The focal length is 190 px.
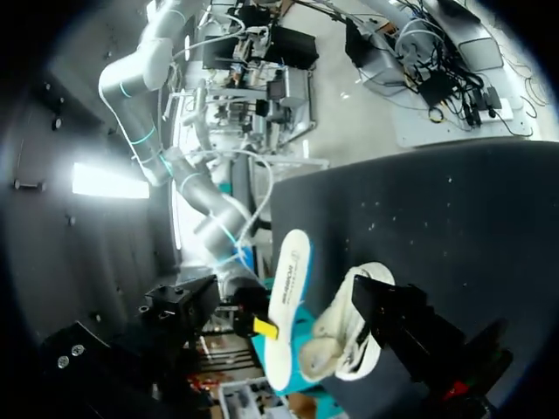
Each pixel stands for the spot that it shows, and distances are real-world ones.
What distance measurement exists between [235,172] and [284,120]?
36.22 inches

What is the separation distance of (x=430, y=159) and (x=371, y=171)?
0.351 ft

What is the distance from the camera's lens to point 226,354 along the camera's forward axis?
2650 mm

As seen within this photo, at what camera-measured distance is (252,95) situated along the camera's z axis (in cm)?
177.0

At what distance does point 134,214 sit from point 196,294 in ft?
15.719

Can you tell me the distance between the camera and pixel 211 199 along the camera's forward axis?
0.455m

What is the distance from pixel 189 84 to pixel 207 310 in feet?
19.884

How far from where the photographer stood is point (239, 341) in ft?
10.664

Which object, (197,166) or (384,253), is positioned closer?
(384,253)

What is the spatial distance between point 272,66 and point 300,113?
871 mm

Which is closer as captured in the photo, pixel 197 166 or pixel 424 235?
pixel 424 235

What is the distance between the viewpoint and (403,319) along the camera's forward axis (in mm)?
54

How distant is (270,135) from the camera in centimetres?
296.6

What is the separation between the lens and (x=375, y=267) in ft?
0.824

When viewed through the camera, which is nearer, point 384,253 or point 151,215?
point 384,253

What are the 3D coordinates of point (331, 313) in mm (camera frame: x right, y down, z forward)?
(77, 165, 270)

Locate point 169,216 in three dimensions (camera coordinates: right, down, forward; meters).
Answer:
(-3.446, 0.034, 4.725)

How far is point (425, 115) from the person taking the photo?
0.597 meters

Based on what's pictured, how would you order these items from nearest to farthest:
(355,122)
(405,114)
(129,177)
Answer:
(405,114), (355,122), (129,177)

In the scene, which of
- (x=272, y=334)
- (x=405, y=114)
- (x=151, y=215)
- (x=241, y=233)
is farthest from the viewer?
(x=151, y=215)

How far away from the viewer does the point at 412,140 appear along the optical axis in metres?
0.713

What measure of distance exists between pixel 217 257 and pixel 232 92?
197.9 cm

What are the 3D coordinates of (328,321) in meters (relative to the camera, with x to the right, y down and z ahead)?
(0.074, 0.179, 0.268)
